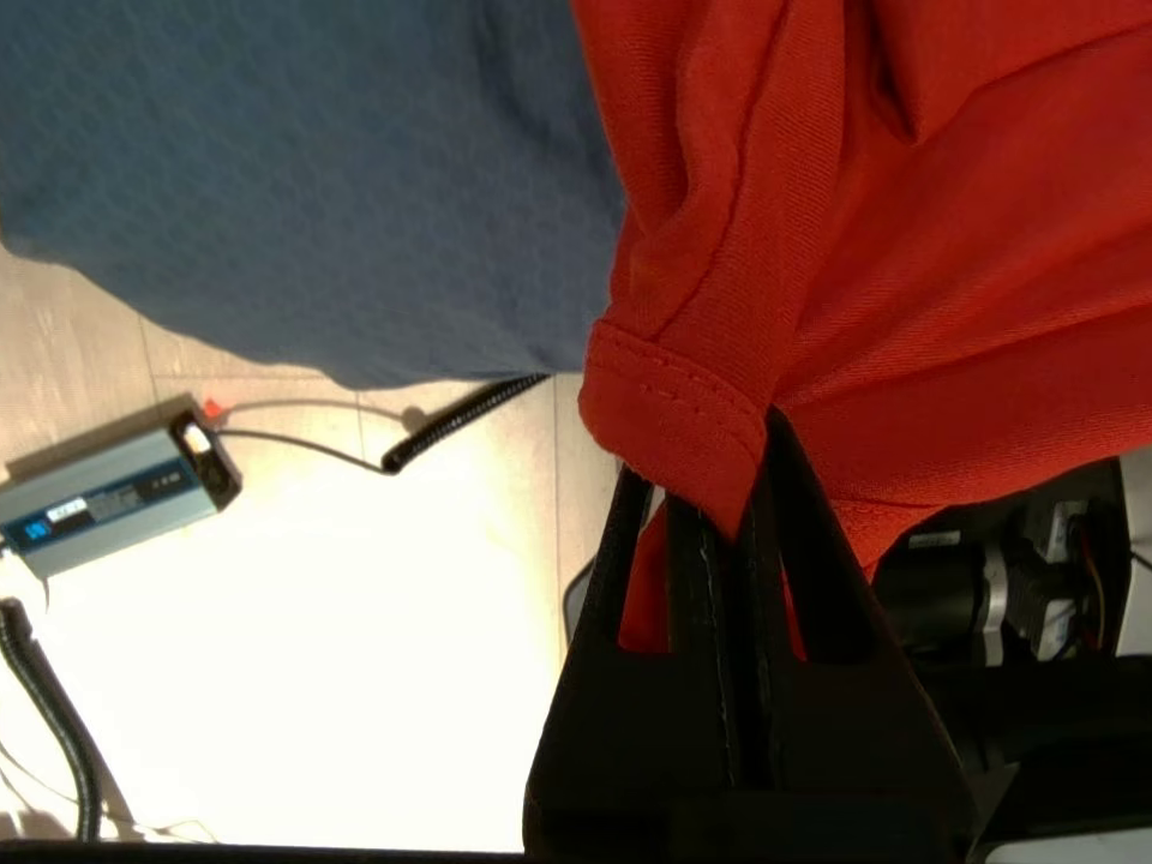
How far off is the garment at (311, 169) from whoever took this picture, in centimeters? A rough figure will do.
roughly 19 cm
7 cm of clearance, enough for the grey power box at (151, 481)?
no
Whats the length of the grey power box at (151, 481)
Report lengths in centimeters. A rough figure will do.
roughly 24 cm
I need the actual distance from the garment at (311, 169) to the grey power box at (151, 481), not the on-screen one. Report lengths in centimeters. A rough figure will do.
roughly 73 cm
